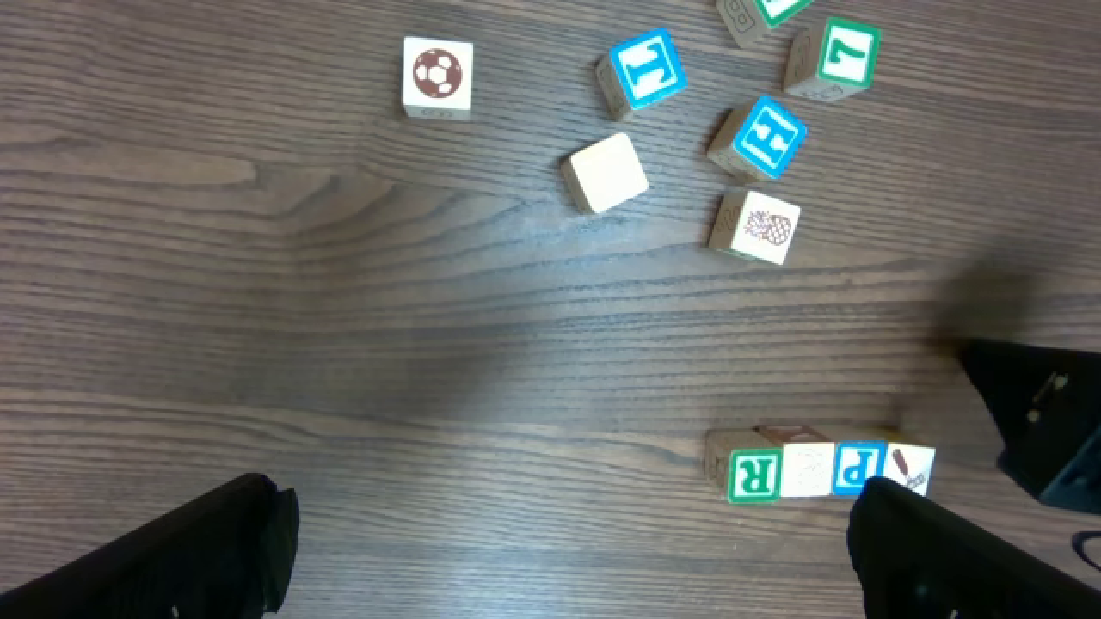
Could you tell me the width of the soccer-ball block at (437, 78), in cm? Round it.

3

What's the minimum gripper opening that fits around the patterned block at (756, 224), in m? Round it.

0.04

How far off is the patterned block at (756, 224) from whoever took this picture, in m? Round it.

0.28

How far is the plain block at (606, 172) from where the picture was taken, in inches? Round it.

10

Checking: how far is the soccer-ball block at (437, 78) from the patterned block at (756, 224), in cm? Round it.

17

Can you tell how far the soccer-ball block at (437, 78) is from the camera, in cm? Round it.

25

